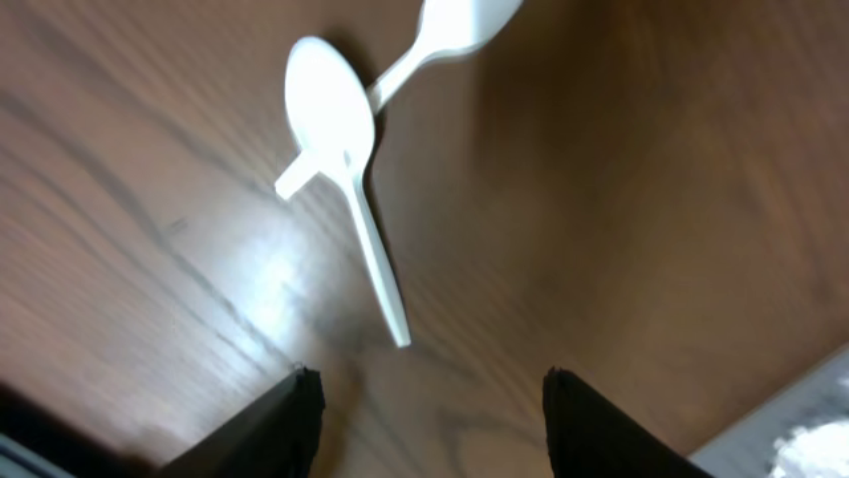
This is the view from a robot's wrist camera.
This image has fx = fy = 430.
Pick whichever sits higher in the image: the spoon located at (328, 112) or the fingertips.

the spoon located at (328, 112)

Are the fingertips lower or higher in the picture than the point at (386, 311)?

lower

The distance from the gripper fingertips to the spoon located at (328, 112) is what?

0.144 m

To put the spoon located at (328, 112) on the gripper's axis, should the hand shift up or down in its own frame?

up

